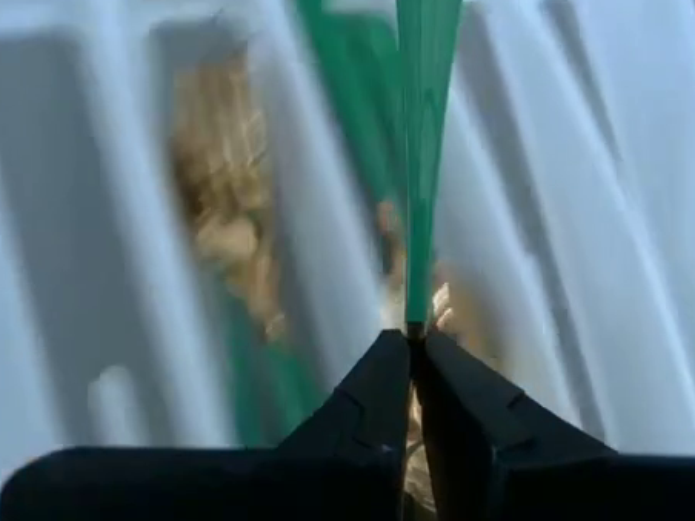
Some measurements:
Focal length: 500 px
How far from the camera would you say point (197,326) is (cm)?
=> It's 17.0 centimetres away.
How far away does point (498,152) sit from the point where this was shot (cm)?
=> Point (498,152) sits about 22.6 centimetres away.
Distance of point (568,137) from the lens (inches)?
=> Somewhere near 8.6 inches.
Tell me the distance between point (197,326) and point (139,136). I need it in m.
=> approx 0.068 metres
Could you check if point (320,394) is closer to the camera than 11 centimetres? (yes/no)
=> no
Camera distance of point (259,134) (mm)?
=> Around 187 millimetres.
